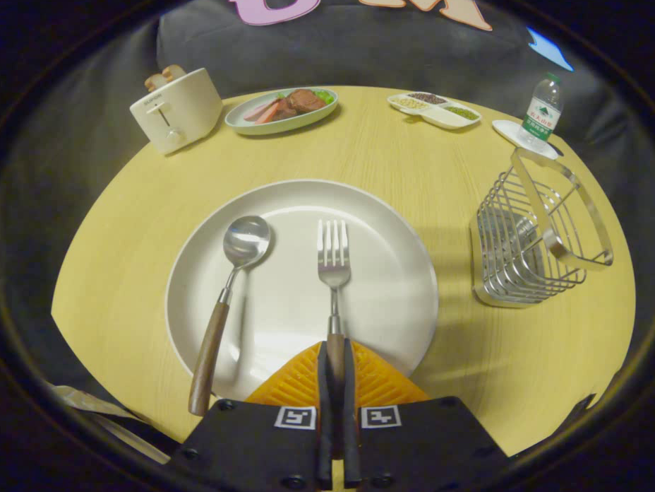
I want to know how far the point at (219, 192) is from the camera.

27.6 cm

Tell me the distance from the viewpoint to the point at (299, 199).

22.2 cm

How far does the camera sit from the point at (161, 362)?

16.6 cm

